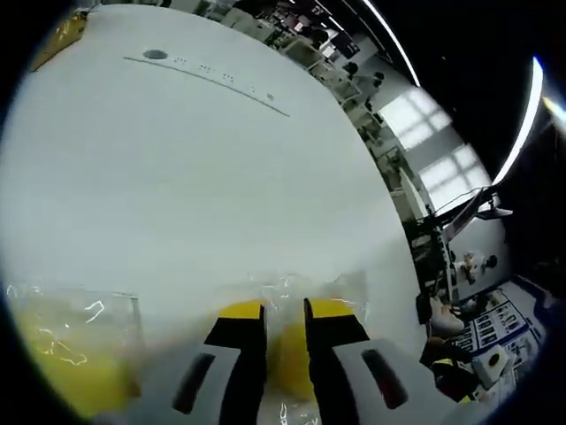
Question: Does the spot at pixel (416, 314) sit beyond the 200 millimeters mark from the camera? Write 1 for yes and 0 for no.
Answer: 1

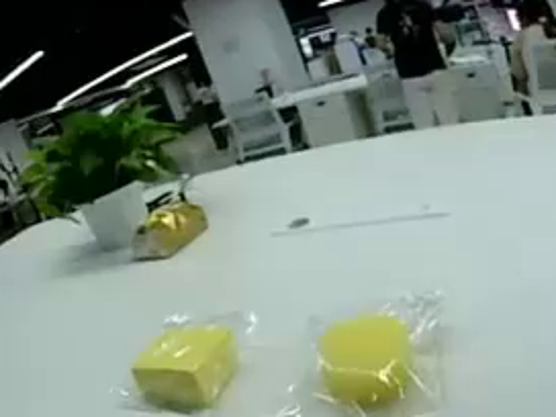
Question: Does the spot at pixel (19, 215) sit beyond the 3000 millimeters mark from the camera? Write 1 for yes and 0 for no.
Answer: 1

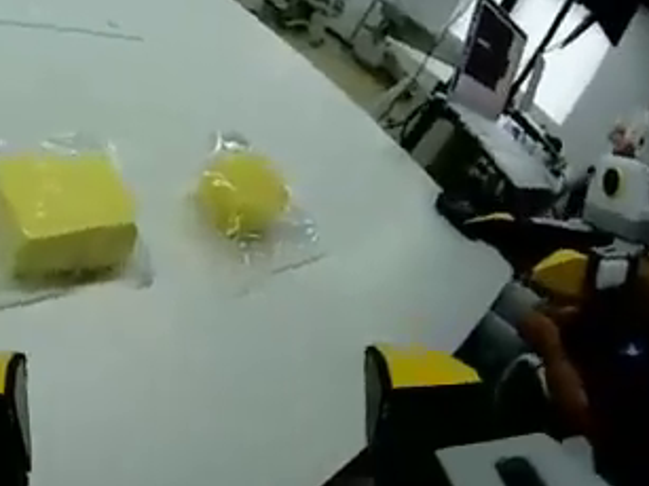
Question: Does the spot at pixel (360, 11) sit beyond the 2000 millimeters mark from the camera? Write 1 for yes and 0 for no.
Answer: 1

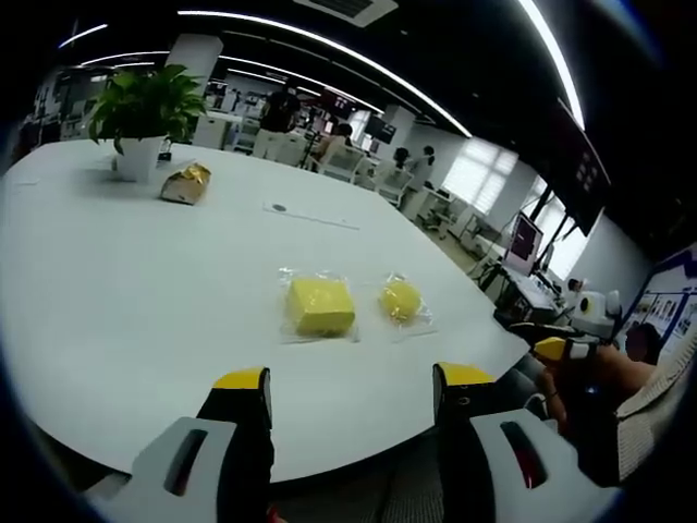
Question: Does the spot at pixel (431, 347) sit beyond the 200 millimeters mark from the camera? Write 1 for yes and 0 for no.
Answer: 1

